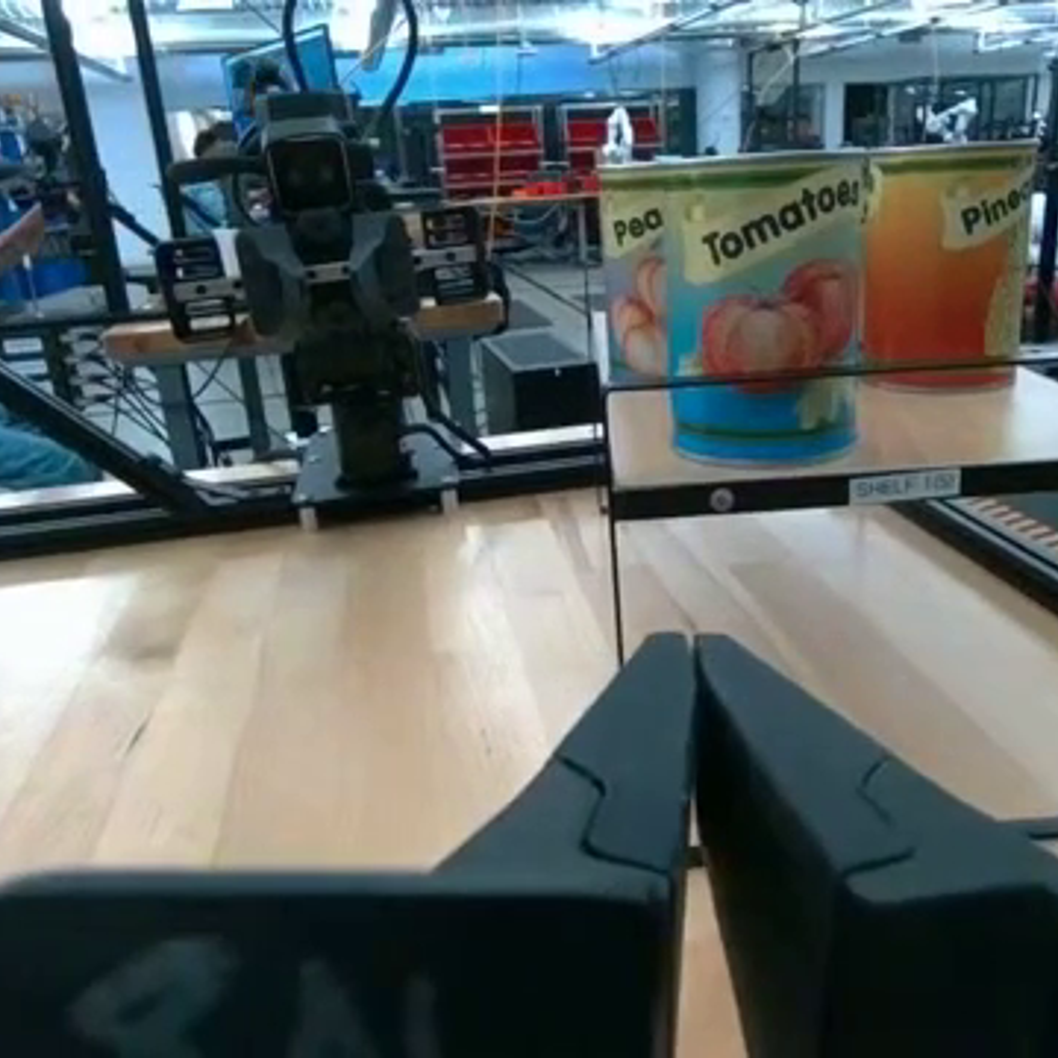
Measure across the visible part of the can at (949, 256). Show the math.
Real size ≈ 8.5 cm
Edges: (949, 145), (949, 360)
Apparent size = 360 - 145 = 215 px
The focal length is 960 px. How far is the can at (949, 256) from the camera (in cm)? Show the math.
Depth = focal length * real size / apparent size = 960 * 8.5 / 215 = 38.0 cm
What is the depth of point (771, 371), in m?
0.310
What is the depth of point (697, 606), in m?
0.559
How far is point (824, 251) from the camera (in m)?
0.306
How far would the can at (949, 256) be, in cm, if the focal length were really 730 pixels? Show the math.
Depth = focal length * real size / apparent size = 730 * 8.5 / 215 = 28.9 cm
